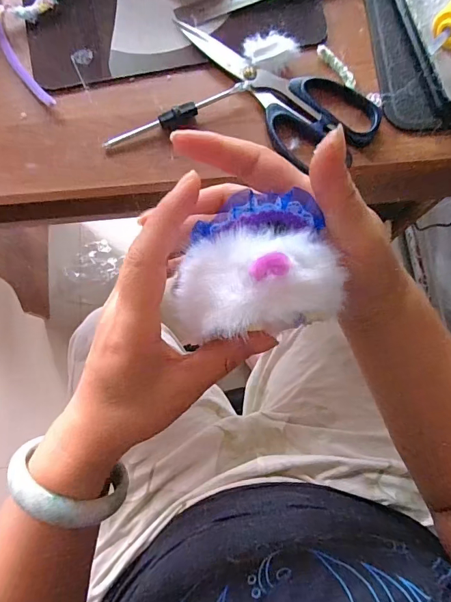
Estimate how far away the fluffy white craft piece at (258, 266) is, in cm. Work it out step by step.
Edges: (175, 278), (345, 277)
Actual span parallel to the image plane ≈ 8.2 cm
Span in the image = √((345 - 175)² + (278 - 277)²) = 170 px
Focal length ≈ 400 px
Distance = focal length · actual span / span in the image = 400 · 8.2 / 170 = 19.3 cm
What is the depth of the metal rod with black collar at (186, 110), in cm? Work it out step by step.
Edges: (108, 148), (246, 80)
Actual span parallel to the image plane ≈ 12.2 cm
Span in the image = √((246 - 108)² + (148 - 80)²) = 154 px
Distance = focal length · actual span / span in the image = 400 · 12.2 / 154 = 31.7 cm
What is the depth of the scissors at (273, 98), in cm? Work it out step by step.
Edges: (179, 30), (380, 109)
Actual span parallel to the image plane ≈ 17.3 cm
Span in the image = √((380 - 179)² + (109 - 30)²) = 216 px
Distance = focal length · actual span / span in the image = 400 · 17.3 / 216 = 32.0 cm
